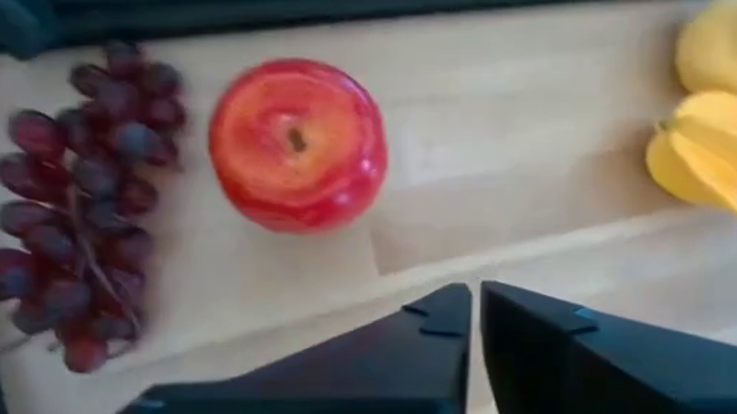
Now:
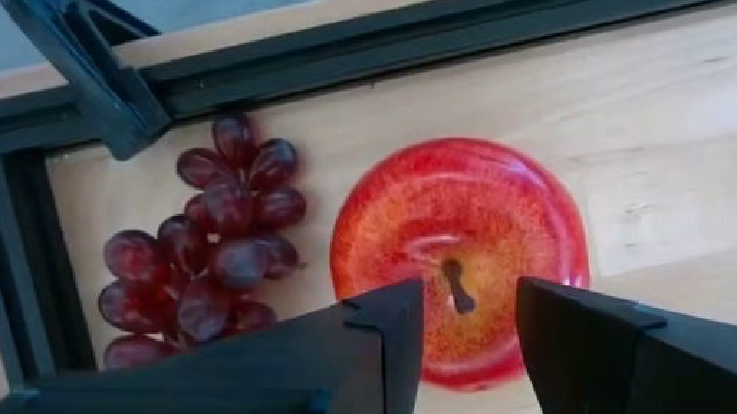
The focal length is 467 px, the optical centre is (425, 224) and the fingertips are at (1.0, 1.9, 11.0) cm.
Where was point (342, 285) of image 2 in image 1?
[218, 148]
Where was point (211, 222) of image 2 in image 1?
[107, 115]
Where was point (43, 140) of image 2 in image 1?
out of view
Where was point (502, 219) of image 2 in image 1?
[328, 109]
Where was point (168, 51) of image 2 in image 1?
out of view
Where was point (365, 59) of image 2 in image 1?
[239, 12]
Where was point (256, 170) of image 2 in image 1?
[144, 85]
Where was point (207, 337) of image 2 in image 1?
[102, 193]
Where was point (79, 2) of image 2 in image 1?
out of view
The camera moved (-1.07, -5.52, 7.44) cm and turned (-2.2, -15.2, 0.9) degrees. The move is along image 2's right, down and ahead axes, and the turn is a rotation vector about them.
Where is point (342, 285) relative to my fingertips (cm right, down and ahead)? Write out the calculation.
Match in image 1: (218, 148)
Lens distortion: small
Corrected for the turn = (218, 148) rotated by (2.2, 15.2, -0.9) degrees = (351, 138)
Shift in y = 138 − 285 = -147 px
Pixels from centre = 138 − 224 = -86 px
Depth = (focal length × move down − pixels from centre × move ahead) / shift = (467 × (-5.52) − (-86) × 7.44) / (-147) = (-2577.84 − (-639.84)) / (-147) = -1938 / (-147) = 13.2 cm
Right of the camera = (x − centre x) × depth / focal length = (342 − 425) × 13.2 / 467 = -2.3 cm
Down from the camera = (y − centre y) × depth / focal length = (285 − 224) × 13.2 / 467 = 1.7 cm
Offset = (right, down, depth) − fingertips = (-2.3, 1.7, 13.2) − (1.0, 1.9, 11.0) = (-3.3, -0.2, 2.2) cm
Between the fingers? no
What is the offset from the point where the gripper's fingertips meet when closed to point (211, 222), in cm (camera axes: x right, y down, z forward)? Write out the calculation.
Match in image 1: (107, 115)
Lens distortion: small
Corrected for the turn = (107, 115) rotated by (2.2, 15.2, -0.9) degrees = (260, 114)
Shift in y = 114 − 222 = -108 px
Pixels from centre = 114 − 224 = -110 px
Depth = (focal length × move down − pixels from centre × move ahead) / shift = (467 × (-5.52) − (-110) × 7.44) / (-108) = (-2577.84 − (-818.4)) / (-108) = -1759.44 / (-108) = 16.3 cm
Right of the camera = (x − centre x) × depth / focal length = (211 − 425) × 16.3 / 467 = -7.5 cm
Down from the camera = (y − centre y) × depth / focal length = (222 − 224) × 16.3 / 467 = -0.1 cm
Offset = (right, down, depth) − fingertips = (-7.5, -0.1, 16.3) − (1.0, 1.9, 11.0) = (-8.5, -2.0, 5.3) cm
Between the fingers? no
